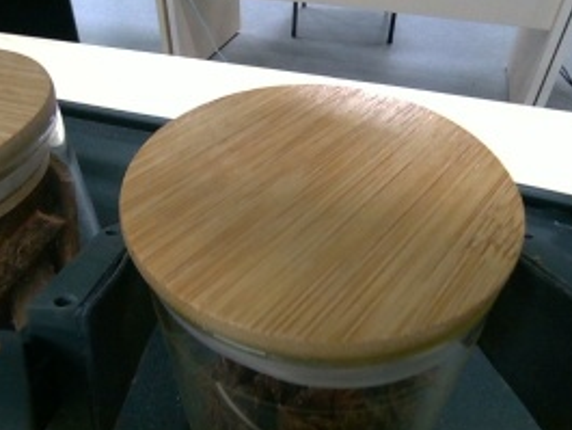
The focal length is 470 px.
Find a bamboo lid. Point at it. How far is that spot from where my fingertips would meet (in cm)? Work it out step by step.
Where the fingertips would meet: at (304, 253), depth ≈ 11.2 cm
Bamboo lid: at (322, 217), depth ≈ 6.3 cm
Forward = object depth - fingertip depth = 6.3 - 11.2 = -4.9 cm
Right of the fingertips ≈ -0.1 cm
Down from the fingertips ≈ -0.8 cm
Distance = √(forward² + right² + down²) = √((-4.9)² + (-0.1)² + (-0.8)²) = 5.0 cm
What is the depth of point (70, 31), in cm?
127.8
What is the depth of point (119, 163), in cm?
23.2
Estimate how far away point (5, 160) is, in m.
0.088
